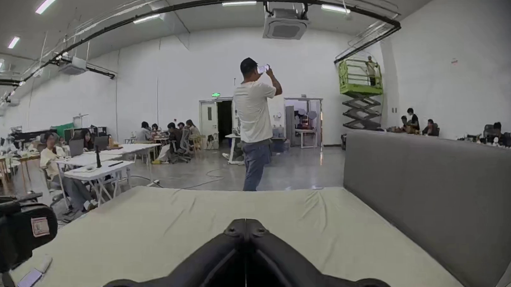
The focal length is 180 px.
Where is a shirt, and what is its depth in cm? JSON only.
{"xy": [251, 96], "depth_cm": 181.4}
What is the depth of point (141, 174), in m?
3.622
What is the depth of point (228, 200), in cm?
129.3
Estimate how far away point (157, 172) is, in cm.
392.8
